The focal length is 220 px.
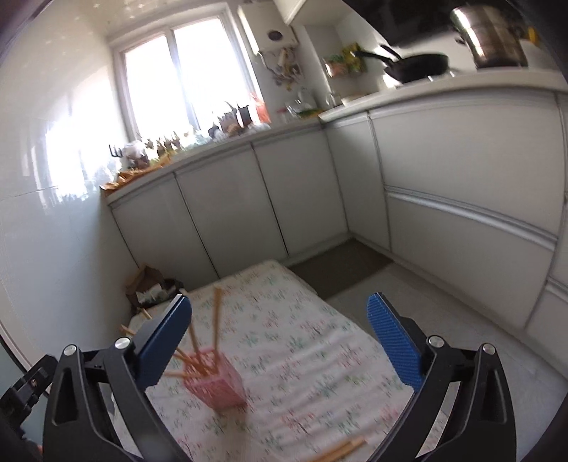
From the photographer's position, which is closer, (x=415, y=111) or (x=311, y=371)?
(x=311, y=371)

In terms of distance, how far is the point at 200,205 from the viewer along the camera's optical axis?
100.1 cm

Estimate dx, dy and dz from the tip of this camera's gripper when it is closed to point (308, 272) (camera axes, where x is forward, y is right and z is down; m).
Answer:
(1.059, 0.155, 0.163)

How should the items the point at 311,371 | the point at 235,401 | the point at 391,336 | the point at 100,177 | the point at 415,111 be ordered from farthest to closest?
the point at 100,177 → the point at 415,111 → the point at 311,371 → the point at 235,401 → the point at 391,336

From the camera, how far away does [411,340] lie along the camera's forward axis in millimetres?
67

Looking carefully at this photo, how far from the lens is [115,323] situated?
61.2 cm

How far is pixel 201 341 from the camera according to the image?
18.72 inches

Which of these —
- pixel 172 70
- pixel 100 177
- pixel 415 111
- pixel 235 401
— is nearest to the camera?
pixel 235 401

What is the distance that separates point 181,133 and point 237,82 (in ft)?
1.971

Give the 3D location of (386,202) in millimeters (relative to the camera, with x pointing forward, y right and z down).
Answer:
(851, 451, -143)

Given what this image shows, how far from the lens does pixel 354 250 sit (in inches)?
48.53

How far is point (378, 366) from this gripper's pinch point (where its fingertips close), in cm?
29.4

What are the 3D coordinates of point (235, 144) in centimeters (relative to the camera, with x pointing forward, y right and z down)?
(96.3, -21.4, -43.3)

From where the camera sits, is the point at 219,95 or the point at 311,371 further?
the point at 219,95

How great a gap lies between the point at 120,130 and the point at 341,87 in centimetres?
161.3

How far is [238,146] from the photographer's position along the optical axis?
97.4 cm

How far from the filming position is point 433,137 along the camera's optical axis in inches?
19.06

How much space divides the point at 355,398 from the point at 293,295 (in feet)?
1.065

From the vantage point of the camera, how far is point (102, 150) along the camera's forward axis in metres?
0.862

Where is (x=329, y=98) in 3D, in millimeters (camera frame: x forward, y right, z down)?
(1199, 321, -892)

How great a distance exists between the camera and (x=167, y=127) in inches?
54.18

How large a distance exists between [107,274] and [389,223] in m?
1.234

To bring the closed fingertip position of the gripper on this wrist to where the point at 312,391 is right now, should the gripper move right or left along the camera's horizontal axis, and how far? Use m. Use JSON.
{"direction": "right", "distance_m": 0.052}

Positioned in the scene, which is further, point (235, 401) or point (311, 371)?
point (311, 371)

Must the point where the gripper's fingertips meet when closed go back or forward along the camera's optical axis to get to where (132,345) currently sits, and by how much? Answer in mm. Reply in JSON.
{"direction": "back", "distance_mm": 67}

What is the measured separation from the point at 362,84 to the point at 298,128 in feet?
2.429

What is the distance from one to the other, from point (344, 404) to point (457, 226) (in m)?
0.606
